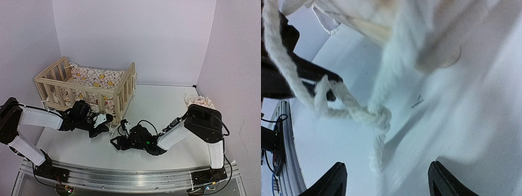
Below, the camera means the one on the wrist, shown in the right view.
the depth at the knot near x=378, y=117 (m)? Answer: 0.101 m
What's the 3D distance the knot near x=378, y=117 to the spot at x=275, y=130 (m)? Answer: 0.384 m
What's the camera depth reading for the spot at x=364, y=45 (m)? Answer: 0.244 m
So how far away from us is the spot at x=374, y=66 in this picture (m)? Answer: 0.197 m
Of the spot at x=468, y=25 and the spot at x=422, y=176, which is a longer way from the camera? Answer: the spot at x=468, y=25
